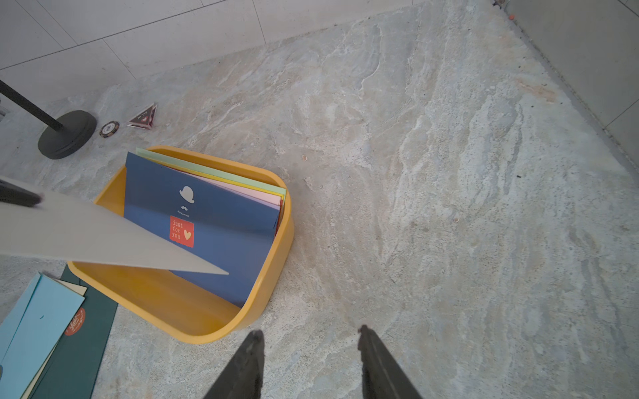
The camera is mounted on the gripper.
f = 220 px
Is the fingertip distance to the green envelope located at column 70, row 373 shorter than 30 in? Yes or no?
yes
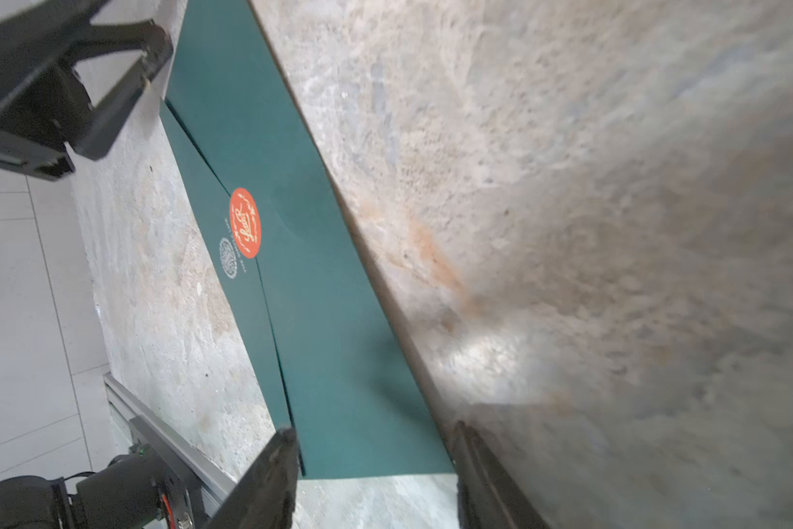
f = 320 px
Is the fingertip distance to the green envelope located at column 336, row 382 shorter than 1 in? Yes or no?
no
